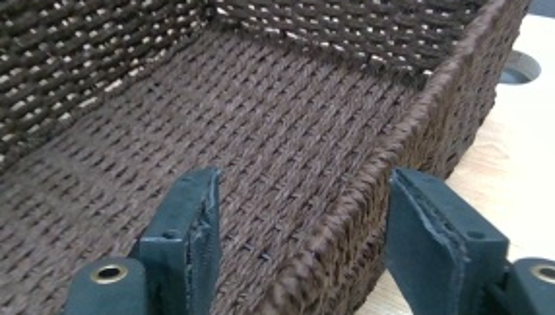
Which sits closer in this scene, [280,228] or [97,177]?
[280,228]

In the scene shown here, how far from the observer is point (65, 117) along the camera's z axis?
31.1 cm

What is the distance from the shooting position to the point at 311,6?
333 mm

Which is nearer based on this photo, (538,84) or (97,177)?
(97,177)

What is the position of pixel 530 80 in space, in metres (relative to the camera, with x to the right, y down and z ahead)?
(0.191, -0.058, 0.322)

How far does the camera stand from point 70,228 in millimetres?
248

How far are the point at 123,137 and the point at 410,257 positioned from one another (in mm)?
255

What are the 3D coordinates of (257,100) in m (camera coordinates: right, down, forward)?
(-0.015, -0.042, 0.315)

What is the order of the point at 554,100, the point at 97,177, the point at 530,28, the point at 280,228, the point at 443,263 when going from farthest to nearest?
the point at 530,28, the point at 554,100, the point at 97,177, the point at 280,228, the point at 443,263

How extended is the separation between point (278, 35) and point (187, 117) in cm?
11.3

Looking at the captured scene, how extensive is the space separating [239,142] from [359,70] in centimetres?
11.2

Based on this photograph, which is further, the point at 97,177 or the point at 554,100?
the point at 554,100

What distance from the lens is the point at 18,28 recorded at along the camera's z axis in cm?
27.0

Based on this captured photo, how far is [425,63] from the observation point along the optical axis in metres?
0.305

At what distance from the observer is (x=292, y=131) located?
28.9 cm

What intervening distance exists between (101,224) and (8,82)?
4.66 inches

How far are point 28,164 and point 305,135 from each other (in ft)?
0.634

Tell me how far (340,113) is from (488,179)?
0.103 metres

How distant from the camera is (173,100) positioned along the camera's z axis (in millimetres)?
324

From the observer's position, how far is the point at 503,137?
28.5cm

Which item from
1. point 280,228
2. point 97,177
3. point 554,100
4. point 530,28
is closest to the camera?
point 280,228

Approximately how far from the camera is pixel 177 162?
27.9 cm

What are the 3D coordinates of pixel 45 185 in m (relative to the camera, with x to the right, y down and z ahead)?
(-0.153, 0.019, 0.274)
